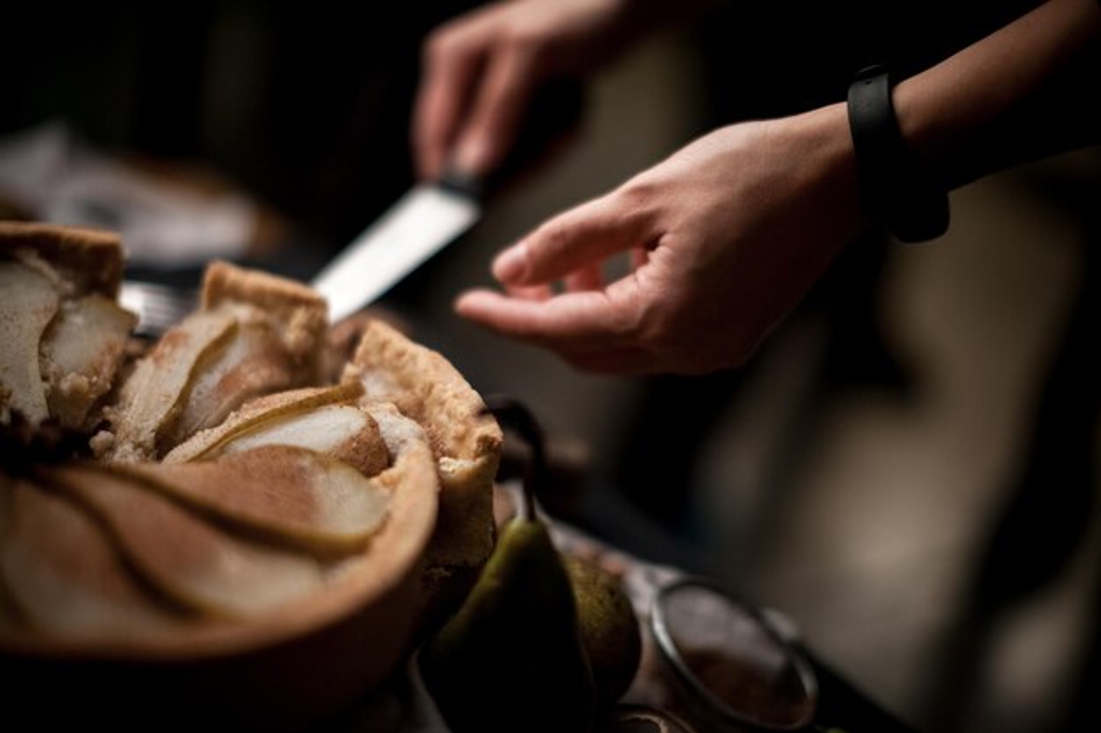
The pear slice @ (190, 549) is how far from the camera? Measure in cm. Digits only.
30.8
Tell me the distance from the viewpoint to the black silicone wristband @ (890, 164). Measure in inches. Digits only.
16.0
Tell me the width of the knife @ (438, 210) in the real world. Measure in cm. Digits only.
3.3
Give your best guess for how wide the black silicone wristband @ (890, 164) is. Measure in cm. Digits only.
1.9
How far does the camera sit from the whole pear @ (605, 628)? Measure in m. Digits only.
0.397
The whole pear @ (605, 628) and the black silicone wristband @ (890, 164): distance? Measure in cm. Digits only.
18.9
